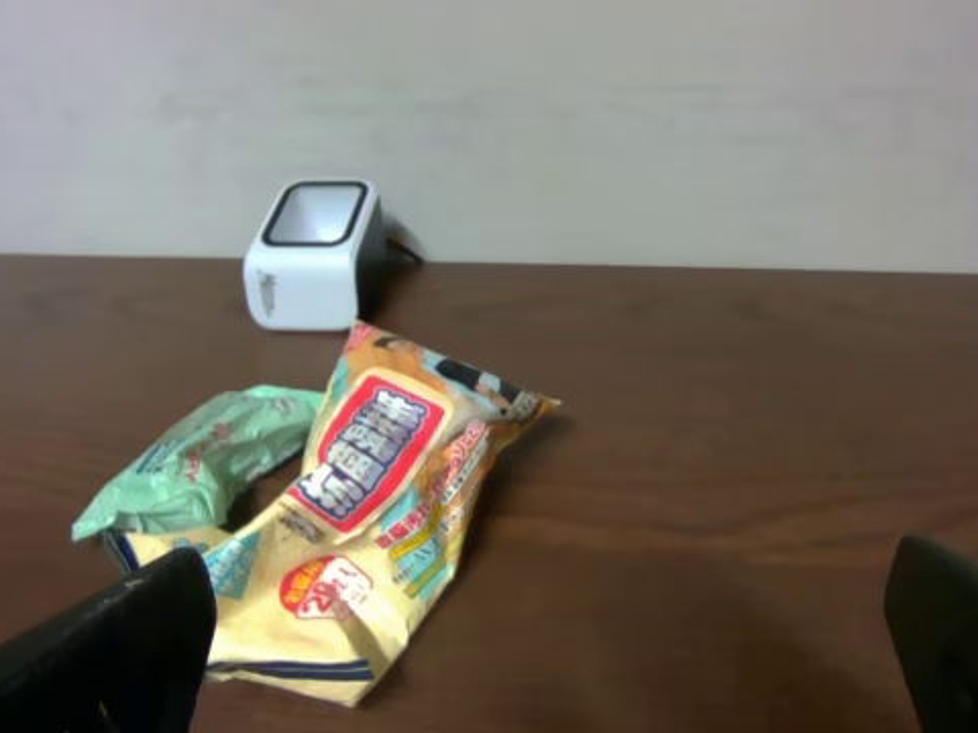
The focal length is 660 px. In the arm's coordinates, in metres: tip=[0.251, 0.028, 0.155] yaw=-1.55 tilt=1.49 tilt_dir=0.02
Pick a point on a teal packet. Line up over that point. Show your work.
Teal packet: at (188, 459)
Where the gripper would land: below the picture
Gap right in the picture ≈ -0.173 m
Gap up in the picture ≈ 0.187 m
Picture right, in the arm's axes = (cos(yaw), sin(yaw)) = (cos(-1.55), sin(-1.55)) = (0.021, -1.000)
Picture up, in the arm's axes = (-sin(yaw), cos(yaw)) = (1.000, 0.021)
Move = gap right * picture right + gap up * picture up = -0.173 * (0.021, -1.000) + 0.187 * (1.000, 0.021) = (0.183, 0.177) m
Goal = tip + move = (0.251, 0.028) + (0.183, 0.177) = (0.434, 0.205) m
Distance to move = sqrt(0.183^2 + 0.177^2) = 0.255 m
Already lined up (within 0.02 m)? 0.255 >= 0.02, so no
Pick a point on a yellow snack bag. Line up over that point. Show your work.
Yellow snack bag: at (371, 499)
Where the gripper would land: below the picture
Gap right in the picture ≈ -0.074 m
Gap up in the picture ≈ 0.148 m
Picture right, in the arm's axes = (cos(yaw), sin(yaw)) = (cos(-1.55), sin(-1.55)) = (0.021, -1.000)
Picture up, in the arm's axes = (-sin(yaw), cos(yaw)) = (1.000, 0.021)
Move = gap right * picture right + gap up * picture up = -0.074 * (0.021, -1.000) + 0.148 * (1.000, 0.021) = (0.146, 0.077) m
Goal = tip + move = (0.251, 0.028) + (0.146, 0.077) = (0.397, 0.105) m
Distance to move = sqrt(0.146^2 + 0.077^2) = 0.165 m
Already lined up (within 0.02 m)? 0.165 >= 0.02, so no
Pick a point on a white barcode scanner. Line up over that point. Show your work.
White barcode scanner: at (310, 249)
Where the gripper would land: below the picture
Gap right in the picture ≈ -0.169 m
Gap up in the picture ≈ 0.391 m
Picture right, in the arm's axes = (cos(yaw), sin(yaw)) = (cos(-1.55), sin(-1.55)) = (0.021, -1.000)
Picture up, in the arm's axes = (-sin(yaw), cos(yaw)) = (1.000, 0.021)
Move = gap right * picture right + gap up * picture up = -0.169 * (0.021, -1.000) + 0.391 * (1.000, 0.021) = (0.387, 0.177) m
Goal = tip + move = (0.251, 0.028) + (0.387, 0.177) = (0.638, 0.205) m
Distance to move = sqrt(0.387^2 + 0.177^2) = 0.426 m
Already lined up (within 0.02 m)? 0.426 >= 0.02, so no
